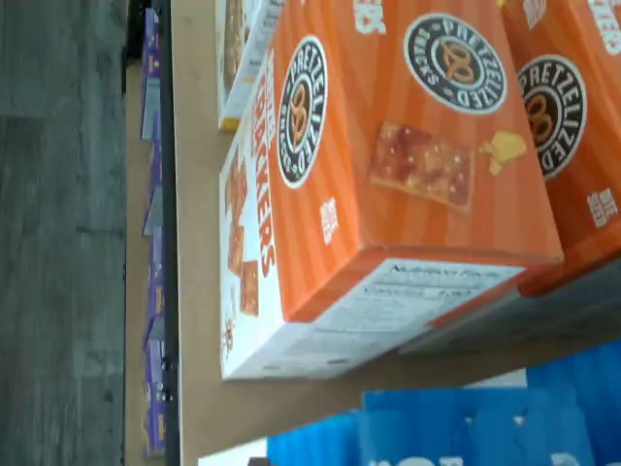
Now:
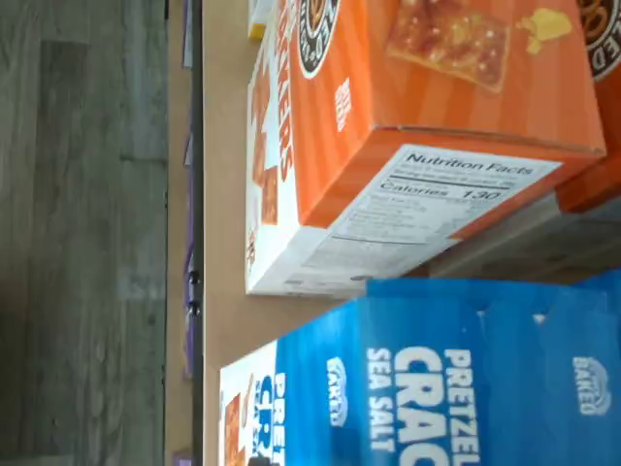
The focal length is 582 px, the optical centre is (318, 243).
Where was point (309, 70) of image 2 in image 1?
[291, 180]
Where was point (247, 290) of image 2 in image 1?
[224, 376]
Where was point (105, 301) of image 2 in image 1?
[60, 379]
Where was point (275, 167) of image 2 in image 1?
[255, 261]
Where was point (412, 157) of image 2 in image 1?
[395, 268]
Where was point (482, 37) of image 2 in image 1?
[451, 163]
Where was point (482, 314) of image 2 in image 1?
[470, 420]
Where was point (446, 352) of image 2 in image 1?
[441, 461]
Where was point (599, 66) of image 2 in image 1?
[548, 167]
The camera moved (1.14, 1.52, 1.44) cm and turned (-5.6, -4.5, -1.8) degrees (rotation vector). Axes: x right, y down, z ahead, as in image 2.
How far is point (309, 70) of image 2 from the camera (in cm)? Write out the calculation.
Match in image 1: (291, 180)
Lens distortion: small
Without the rotation = (291, 180) rotated by (5.6, 4.5, 1.8) degrees = (340, 122)
Shift in y = 122 - 70 = 52 px
Pixels from centre = 122 - 243 = -121 px
Depth = (focal length * move down - pixels from centre * move ahead) / shift = (582 * 1.52 - (-121) * 1.44) / 52 = (884.64 - (-174.24)) / 52 = 1058.88 / 52 = 20.4 cm
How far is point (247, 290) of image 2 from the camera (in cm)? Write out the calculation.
Match in image 1: (224, 376)
Lens distortion: small
Without the rotation = (224, 376) rotated by (5.6, 4.5, 1.8) degrees = (268, 314)
Shift in y = 314 - 290 = 24 px
Pixels from centre = 314 - 243 = 71 px
Depth = (focal length * move down - pixels from centre * move ahead) / shift = (582 * 1.52 - 71 * 1.44) / 24 = (884.64 - 102.24) / 24 = 782.4 / 24 = 32.6 cm
